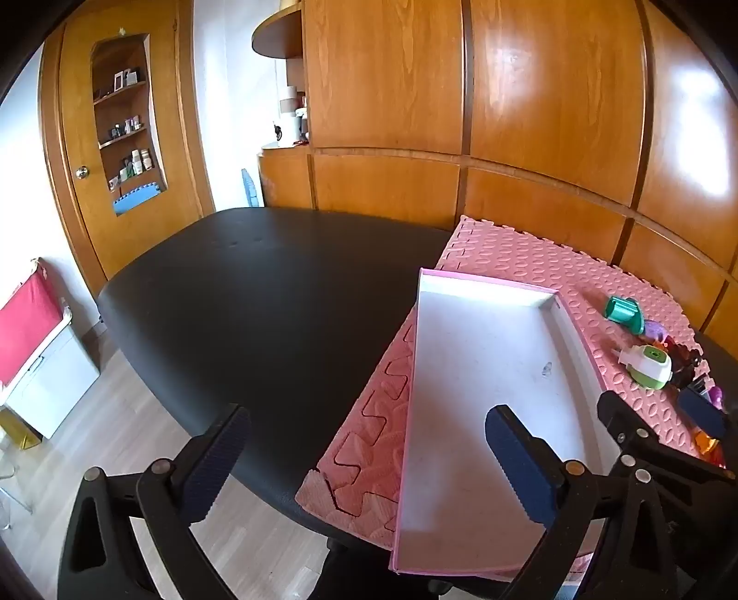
Which of the spot at (257, 480) and the spot at (460, 301) is the camera farther from?

spot at (460, 301)

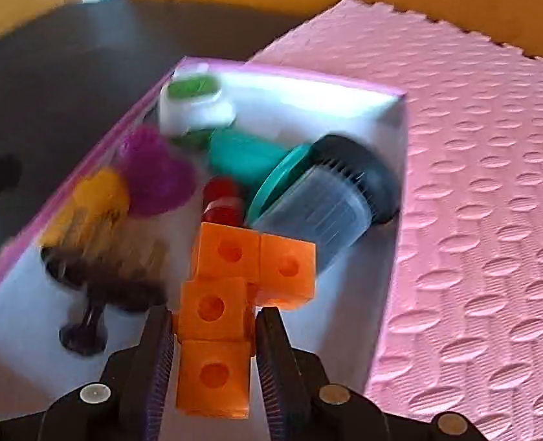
Which of the spot at (498, 181) and the spot at (433, 281) is the camera farther from?

spot at (498, 181)

